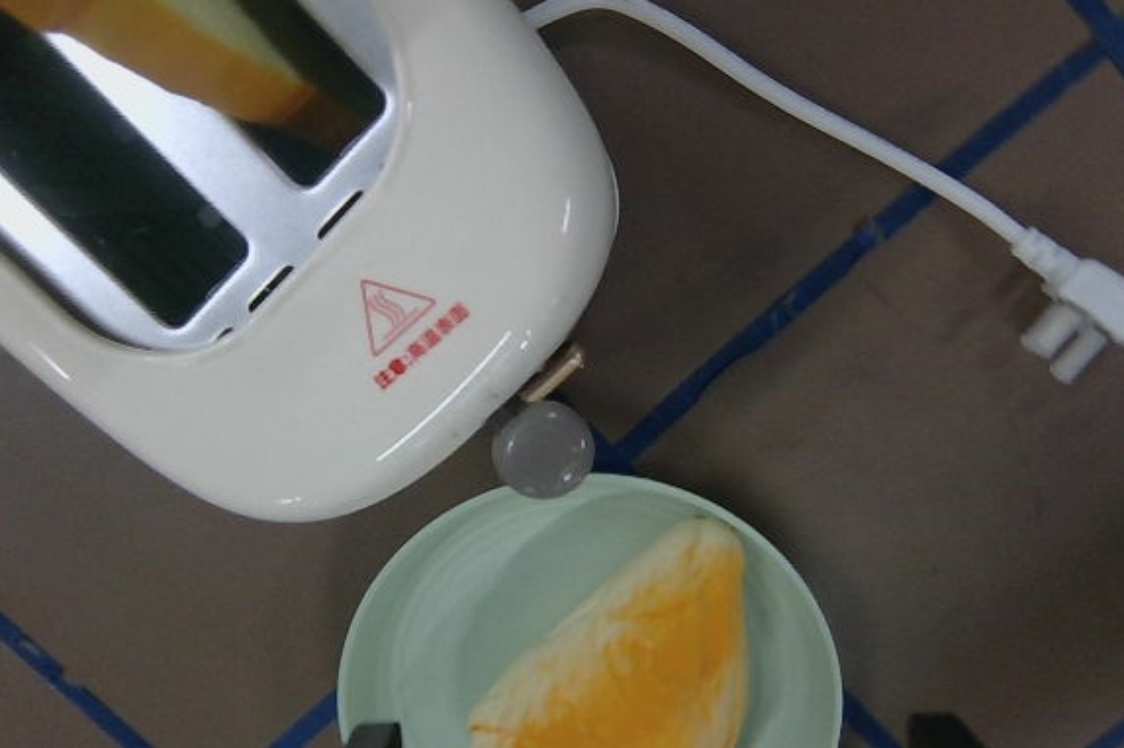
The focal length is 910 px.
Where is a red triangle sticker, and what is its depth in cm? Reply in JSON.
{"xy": [394, 308], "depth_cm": 18.9}
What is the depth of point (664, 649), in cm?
32.8
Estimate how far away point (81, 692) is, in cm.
38.6
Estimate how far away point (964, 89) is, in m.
0.326
